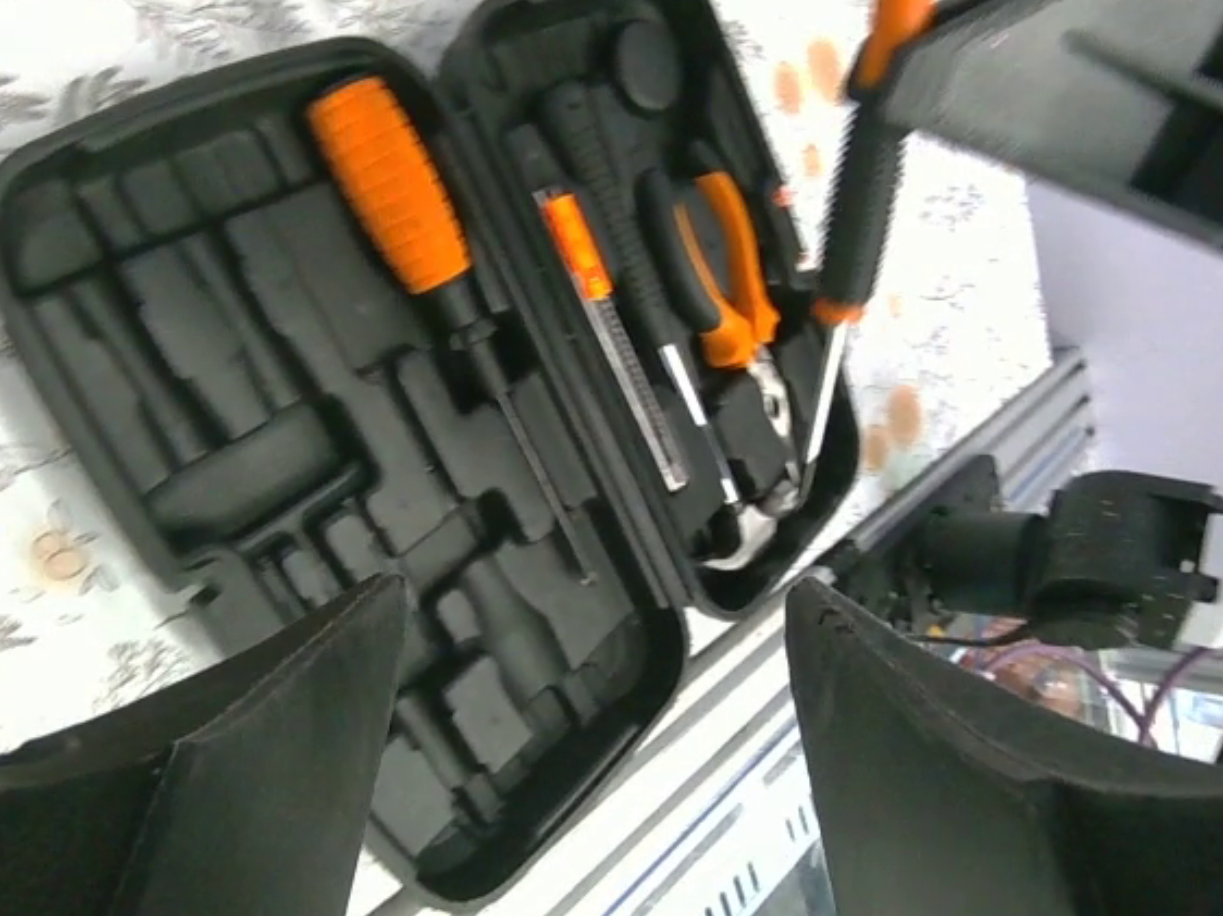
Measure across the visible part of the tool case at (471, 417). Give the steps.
Physical size ≈ 25.4 cm
Edge pixels: (304, 46), (624, 754)
Size in pixels = √((624 − 304)² + (754 − 46)²) = 777 px
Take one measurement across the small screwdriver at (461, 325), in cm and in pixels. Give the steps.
Physical size ≈ 18.2 cm
Edge pixels: (342, 86), (589, 580)
Size in pixels = √((589 − 342)² + (580 − 86)²) = 552 px
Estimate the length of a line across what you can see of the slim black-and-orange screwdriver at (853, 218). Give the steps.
Physical size ≈ 1.1 cm
Edge pixels: (828, 214), (886, 225)
Size in pixels = √((886 − 828)² + (225 − 214)²) = 59 px
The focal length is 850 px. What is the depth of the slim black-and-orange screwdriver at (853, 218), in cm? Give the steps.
Distance from the camera = focal length × physical size / size in pixels = 850 × 1.1 / 59 = 15.8 cm
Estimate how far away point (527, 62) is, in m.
0.314
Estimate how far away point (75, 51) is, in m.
0.223
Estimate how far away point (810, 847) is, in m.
0.447
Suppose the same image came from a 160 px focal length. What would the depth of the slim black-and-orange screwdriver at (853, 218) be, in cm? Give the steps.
Distance from the camera = focal length × physical size / size in pixels = 160 × 1.1 / 59 = 3.0 cm
